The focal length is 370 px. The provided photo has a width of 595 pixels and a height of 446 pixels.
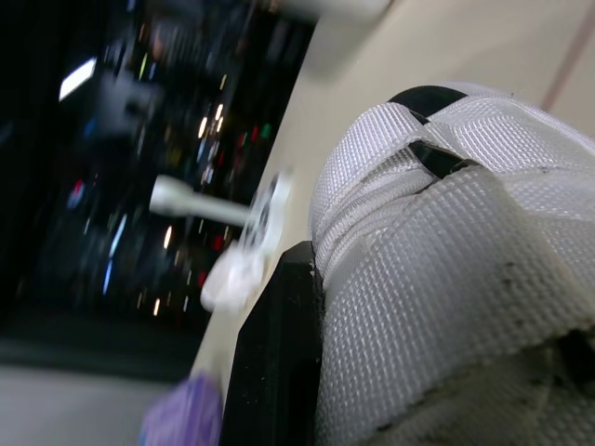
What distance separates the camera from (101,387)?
2.472 feet

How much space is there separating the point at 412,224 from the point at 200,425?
31.1 cm

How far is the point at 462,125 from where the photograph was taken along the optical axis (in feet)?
0.270

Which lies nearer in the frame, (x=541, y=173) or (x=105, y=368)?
(x=541, y=173)

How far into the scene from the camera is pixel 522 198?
0.212 feet

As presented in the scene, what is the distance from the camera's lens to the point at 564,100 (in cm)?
10.9

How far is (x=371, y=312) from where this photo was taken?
0.054 metres

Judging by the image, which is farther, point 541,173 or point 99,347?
point 99,347

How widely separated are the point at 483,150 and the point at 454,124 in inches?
0.44

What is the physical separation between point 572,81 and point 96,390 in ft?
2.981

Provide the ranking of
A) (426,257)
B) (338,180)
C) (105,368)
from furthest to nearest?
(105,368) → (338,180) → (426,257)

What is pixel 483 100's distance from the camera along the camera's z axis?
0.293 ft

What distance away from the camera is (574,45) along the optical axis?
0.112 meters

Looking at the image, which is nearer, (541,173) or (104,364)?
(541,173)

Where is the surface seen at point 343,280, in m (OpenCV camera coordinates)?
(0.007, 0.009, 0.060)

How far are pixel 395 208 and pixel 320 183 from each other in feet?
0.074

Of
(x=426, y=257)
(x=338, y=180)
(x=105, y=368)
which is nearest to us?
(x=426, y=257)

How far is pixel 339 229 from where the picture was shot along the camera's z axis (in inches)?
2.65

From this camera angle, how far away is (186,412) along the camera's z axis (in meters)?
0.307

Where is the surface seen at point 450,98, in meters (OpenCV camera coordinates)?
(0.038, -0.031, 0.092)

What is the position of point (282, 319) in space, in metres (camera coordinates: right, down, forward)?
(-0.003, 0.016, 0.061)

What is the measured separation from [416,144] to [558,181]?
2.7cm

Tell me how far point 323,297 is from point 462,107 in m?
0.059
